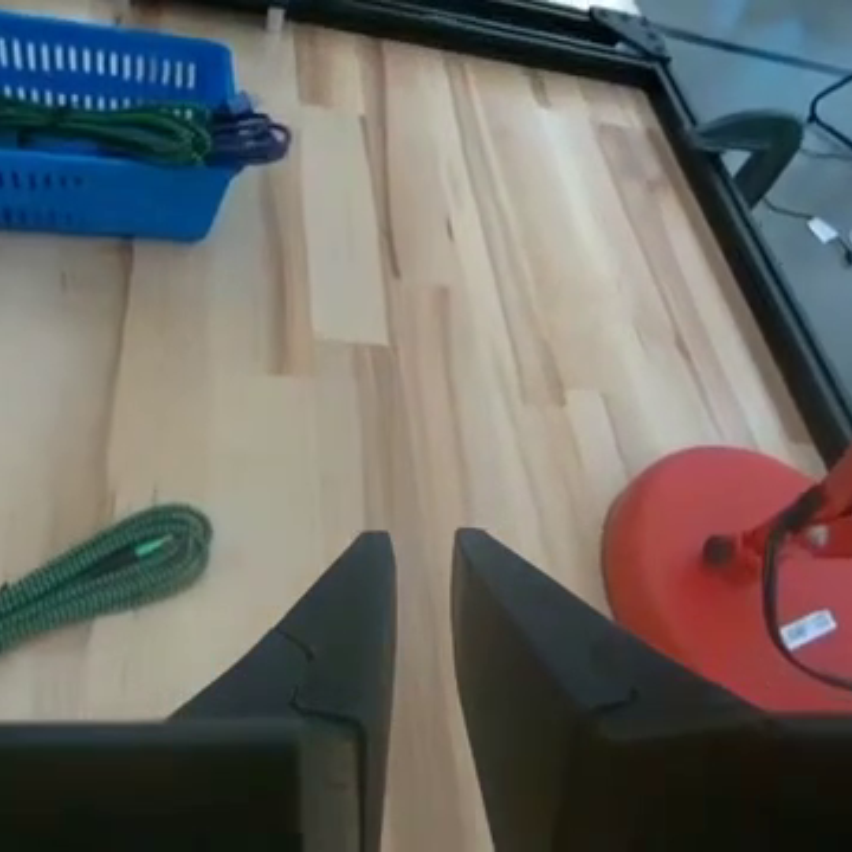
The blue basket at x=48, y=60 is positioned to the gripper's left.
The along-axis distance from the fingertips to the blue basket works out to 0.358 m.
In the eye-in-hand camera, the up/down gap between the gripper's aim and the blue basket is 0.098 m up.
